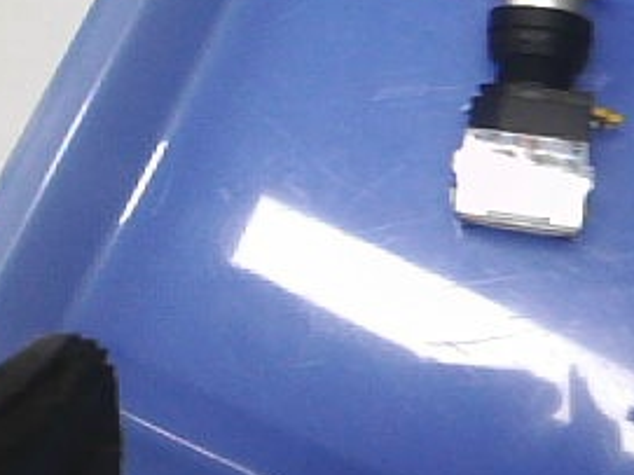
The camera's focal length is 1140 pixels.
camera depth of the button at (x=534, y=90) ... 29.3 centimeters
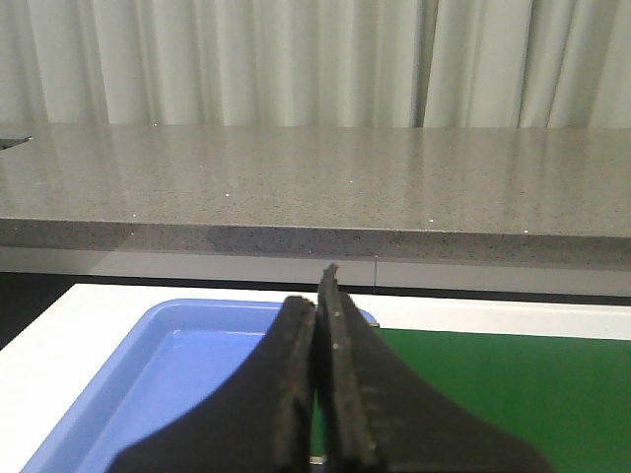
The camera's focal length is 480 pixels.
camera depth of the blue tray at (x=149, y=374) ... 49.6 centimeters
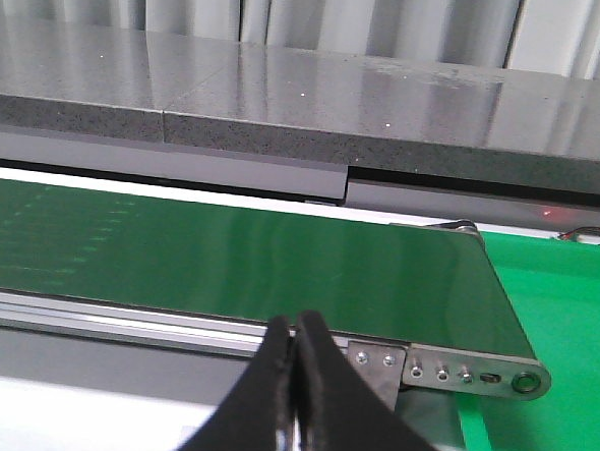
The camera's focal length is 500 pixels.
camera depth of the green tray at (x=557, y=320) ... 43.9 centimeters
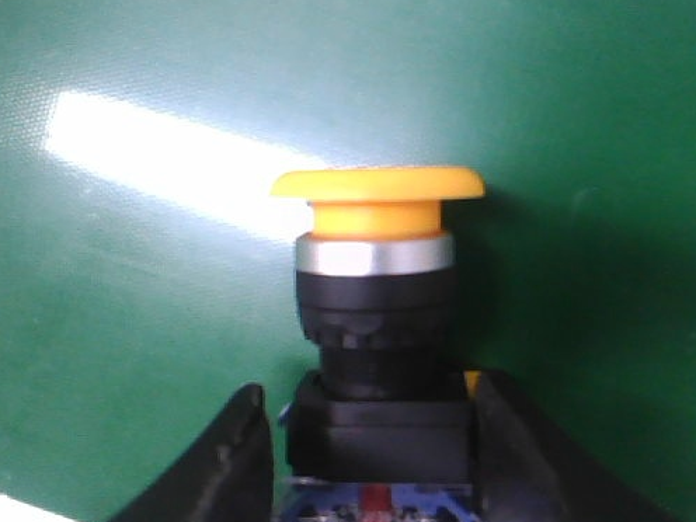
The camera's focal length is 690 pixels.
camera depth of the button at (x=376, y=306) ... 10.2 centimeters
